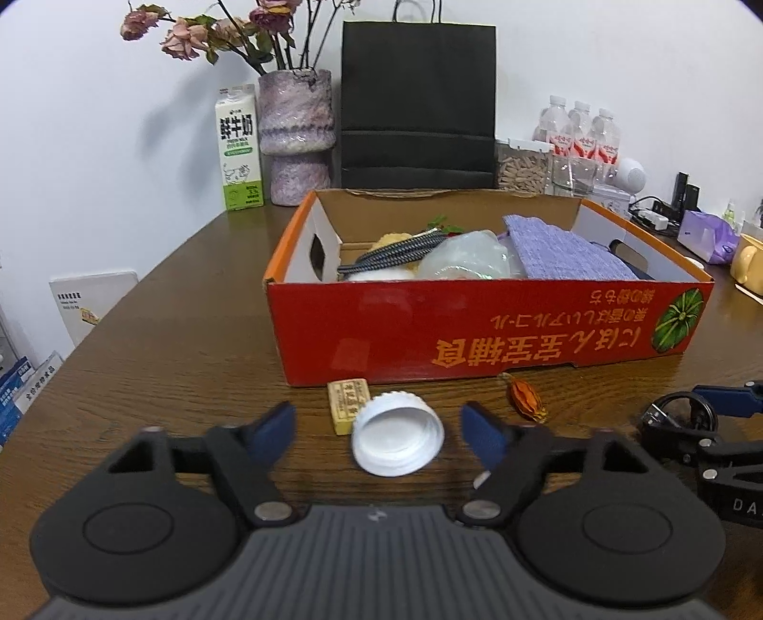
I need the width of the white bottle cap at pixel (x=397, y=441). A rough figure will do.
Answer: 4 centimeters
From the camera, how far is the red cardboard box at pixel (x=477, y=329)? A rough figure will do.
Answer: 19 centimeters
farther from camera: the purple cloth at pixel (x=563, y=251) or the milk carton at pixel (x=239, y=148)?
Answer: the milk carton
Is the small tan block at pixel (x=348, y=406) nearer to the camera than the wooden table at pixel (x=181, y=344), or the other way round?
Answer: the small tan block
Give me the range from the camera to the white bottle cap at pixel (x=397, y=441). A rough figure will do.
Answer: 16 centimeters
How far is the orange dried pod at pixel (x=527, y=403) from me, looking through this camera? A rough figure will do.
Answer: 18 centimeters
